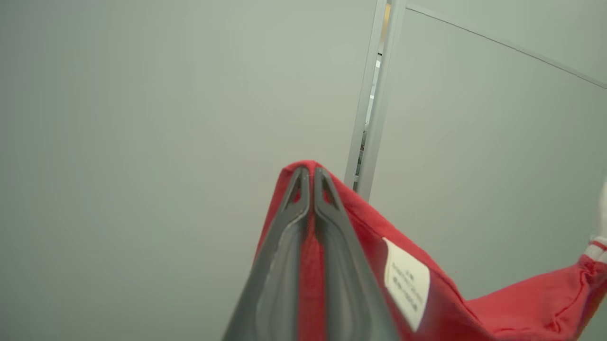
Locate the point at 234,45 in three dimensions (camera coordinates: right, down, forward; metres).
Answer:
(-0.159, -0.275, 0.534)

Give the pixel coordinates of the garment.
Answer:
[450,308]

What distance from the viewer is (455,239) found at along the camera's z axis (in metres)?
0.718

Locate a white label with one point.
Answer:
[406,282]

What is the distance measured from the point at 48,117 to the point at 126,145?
0.159 meters

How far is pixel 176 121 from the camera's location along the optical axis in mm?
518

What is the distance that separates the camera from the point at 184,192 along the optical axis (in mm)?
531

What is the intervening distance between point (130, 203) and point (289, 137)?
1.280 feet

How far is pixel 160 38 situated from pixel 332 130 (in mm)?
447

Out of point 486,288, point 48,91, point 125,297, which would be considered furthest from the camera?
point 486,288

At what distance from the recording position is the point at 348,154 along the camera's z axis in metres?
0.626

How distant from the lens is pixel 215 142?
1.779 feet

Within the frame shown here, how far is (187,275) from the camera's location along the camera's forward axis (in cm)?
54.0

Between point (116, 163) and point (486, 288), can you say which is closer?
point (116, 163)

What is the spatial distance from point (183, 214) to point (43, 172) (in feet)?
0.958

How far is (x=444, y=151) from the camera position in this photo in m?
0.672

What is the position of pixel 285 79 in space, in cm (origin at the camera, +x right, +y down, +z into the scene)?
(-4.1, -20.6, 56.9)

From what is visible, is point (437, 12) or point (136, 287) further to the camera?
point (437, 12)

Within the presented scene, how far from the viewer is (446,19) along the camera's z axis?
2.019 ft
